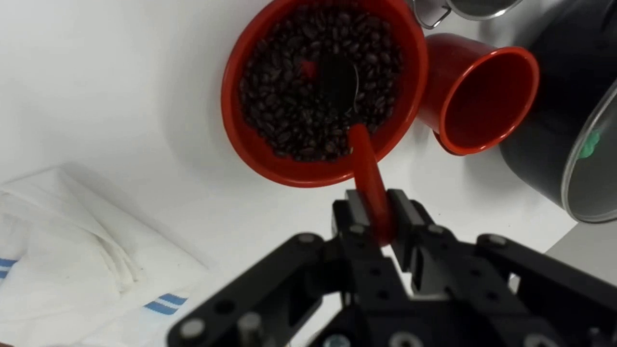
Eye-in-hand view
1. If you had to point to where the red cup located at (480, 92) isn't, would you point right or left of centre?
left
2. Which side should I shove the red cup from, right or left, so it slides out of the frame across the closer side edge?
left
